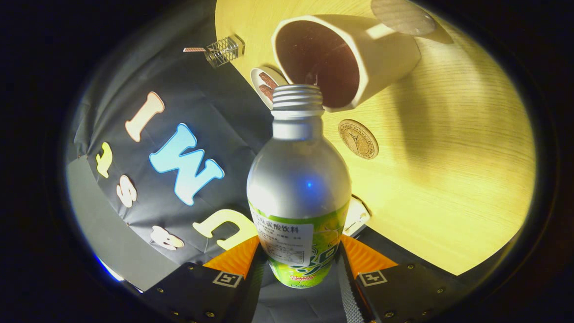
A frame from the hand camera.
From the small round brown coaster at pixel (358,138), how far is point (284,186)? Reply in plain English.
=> The straight-line distance between the small round brown coaster at pixel (358,138) and point (284,186) is 11.0 inches.
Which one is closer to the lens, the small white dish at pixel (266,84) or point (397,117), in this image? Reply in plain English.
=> Of the small white dish at pixel (266,84) and point (397,117), nearest the camera position is point (397,117).
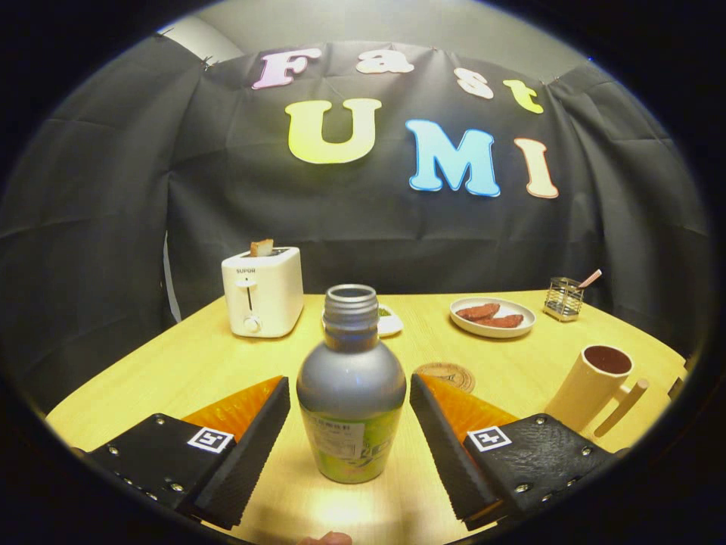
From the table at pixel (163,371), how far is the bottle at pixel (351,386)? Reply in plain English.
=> The straight-line distance between the table at pixel (163,371) and the bottle at pixel (351,386) is 14.8 inches.
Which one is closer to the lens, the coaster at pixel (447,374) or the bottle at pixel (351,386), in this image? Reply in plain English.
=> Of the coaster at pixel (447,374) and the bottle at pixel (351,386), nearest the camera position is the bottle.
